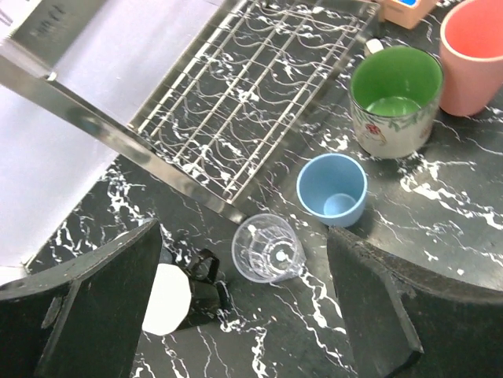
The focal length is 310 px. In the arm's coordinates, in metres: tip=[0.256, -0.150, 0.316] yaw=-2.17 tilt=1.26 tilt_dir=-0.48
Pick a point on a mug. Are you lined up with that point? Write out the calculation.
Mug: pixel (395, 86)
Spot straight below the gripper: (324, 282)
Offset right in the picture ~ 0.126 m
Offset up in the picture ~ 0.258 m
Picture right, in the arm's axes = (cos(yaw), sin(yaw)) = (cos(-2.17), sin(-2.17)) = (-0.564, -0.826)
Picture up, in the arm's axes = (-sin(yaw), cos(yaw)) = (0.826, -0.564)
Move = offset right * picture right + offset up * picture up = 0.126 * (-0.564, -0.826) + 0.258 * (0.826, -0.564) = (0.142, -0.250) m
Goal = tip + move = (0.256, -0.150) + (0.142, -0.250) = (0.398, -0.400) m
Distance to move = sqrt(0.142**2 + (-0.250)**2) = 0.288 m
Lined up (within 0.02 m)? 0.288 >= 0.02, so no
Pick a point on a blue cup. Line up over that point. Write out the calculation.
Blue cup: pixel (332, 184)
Spot straight below the gripper: (324, 282)
Offset right in the picture ~ 0.026 m
Offset up in the picture ~ 0.125 m
Picture right, in the arm's axes = (cos(yaw), sin(yaw)) = (cos(-2.17), sin(-2.17)) = (-0.564, -0.826)
Picture up, in the arm's axes = (-sin(yaw), cos(yaw)) = (0.826, -0.564)
Move = offset right * picture right + offset up * picture up = 0.026 * (-0.564, -0.826) + 0.125 * (0.826, -0.564) = (0.089, -0.092) m
Goal = tip + move = (0.256, -0.150) + (0.089, -0.092) = (0.345, -0.242) m
Distance to move = sqrt(0.089**2 + (-0.092)**2) = 0.128 m
Lined up before moving (within 0.02 m)? 0.128 >= 0.02, so no
